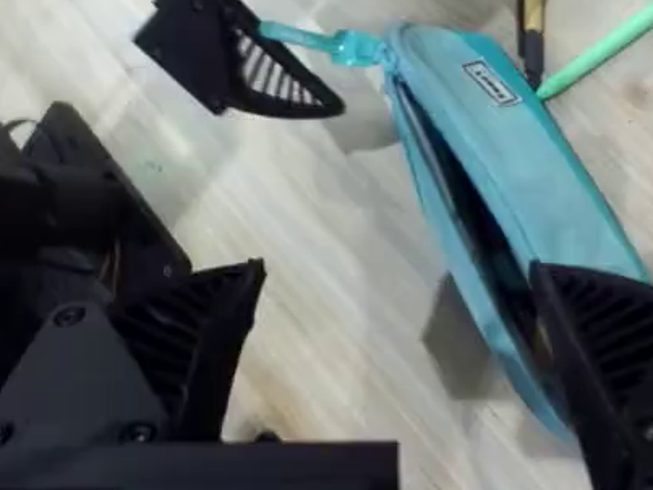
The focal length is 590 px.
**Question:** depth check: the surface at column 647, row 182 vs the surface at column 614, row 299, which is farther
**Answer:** The farther one is the surface at column 647, row 182.

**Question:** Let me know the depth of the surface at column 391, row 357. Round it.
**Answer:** Depth: 15 in.

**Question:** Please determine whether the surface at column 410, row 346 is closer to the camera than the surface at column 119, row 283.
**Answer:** Yes

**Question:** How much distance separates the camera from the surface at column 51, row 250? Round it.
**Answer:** The surface at column 51, row 250 sits about 18 in away.

